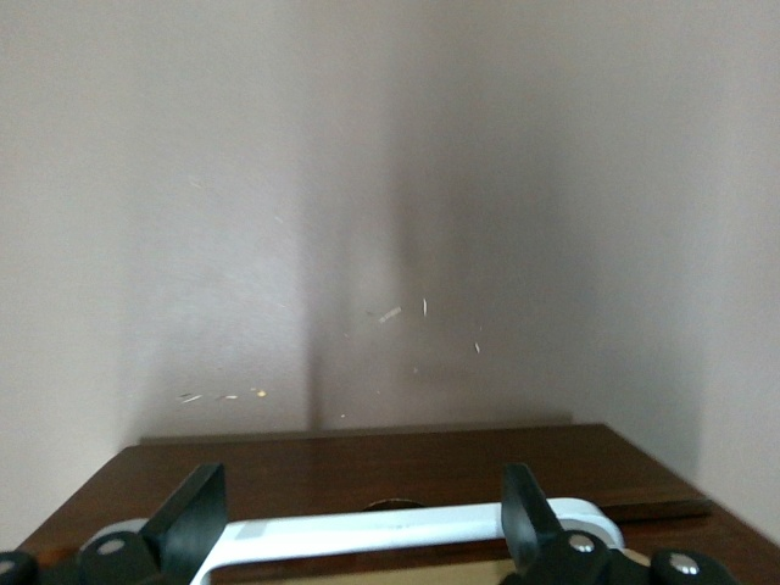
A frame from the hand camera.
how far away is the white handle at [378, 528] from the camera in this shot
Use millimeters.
190 mm
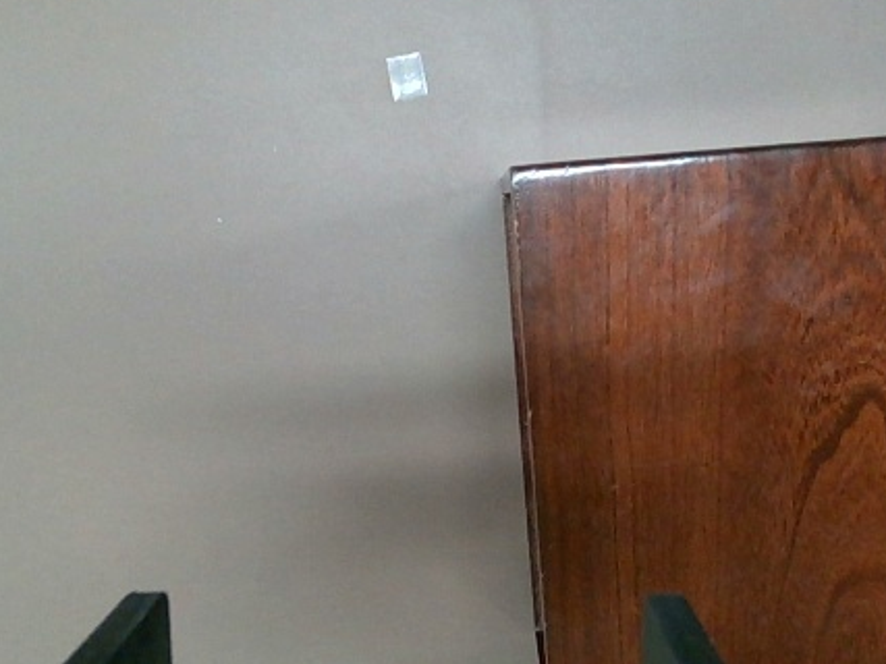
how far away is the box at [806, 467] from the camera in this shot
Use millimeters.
372 mm
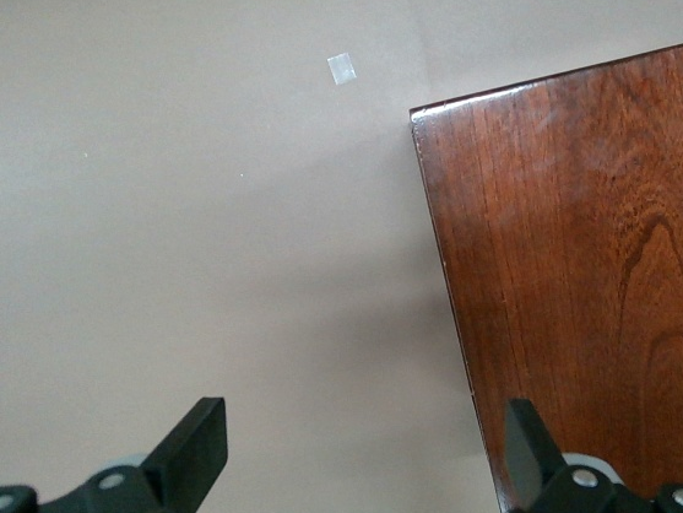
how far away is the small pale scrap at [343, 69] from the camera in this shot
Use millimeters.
527 mm
